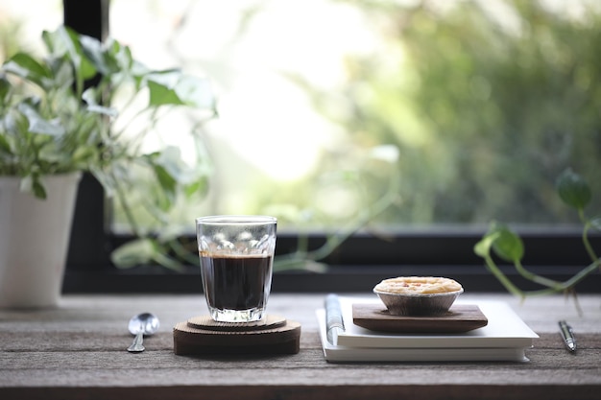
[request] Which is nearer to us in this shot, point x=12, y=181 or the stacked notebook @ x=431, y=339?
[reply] the stacked notebook @ x=431, y=339
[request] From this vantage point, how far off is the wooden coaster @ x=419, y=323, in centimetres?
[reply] Depth: 101.1 centimetres.
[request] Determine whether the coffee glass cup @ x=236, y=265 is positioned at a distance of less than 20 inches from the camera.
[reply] no
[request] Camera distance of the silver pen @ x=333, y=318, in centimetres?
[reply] About 105.8 centimetres.
